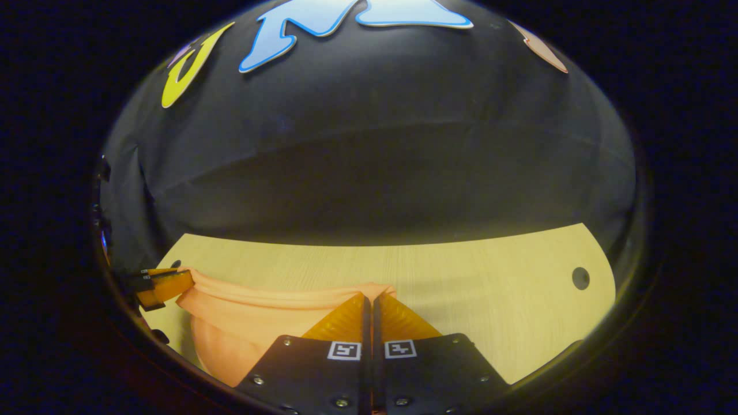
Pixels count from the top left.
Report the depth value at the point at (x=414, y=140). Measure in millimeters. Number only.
205
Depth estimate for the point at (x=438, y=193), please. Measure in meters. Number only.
0.239
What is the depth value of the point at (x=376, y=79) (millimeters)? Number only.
165
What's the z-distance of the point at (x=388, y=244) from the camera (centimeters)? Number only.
30.0
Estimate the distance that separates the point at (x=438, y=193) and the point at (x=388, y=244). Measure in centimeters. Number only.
12.6
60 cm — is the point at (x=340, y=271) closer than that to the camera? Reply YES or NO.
YES
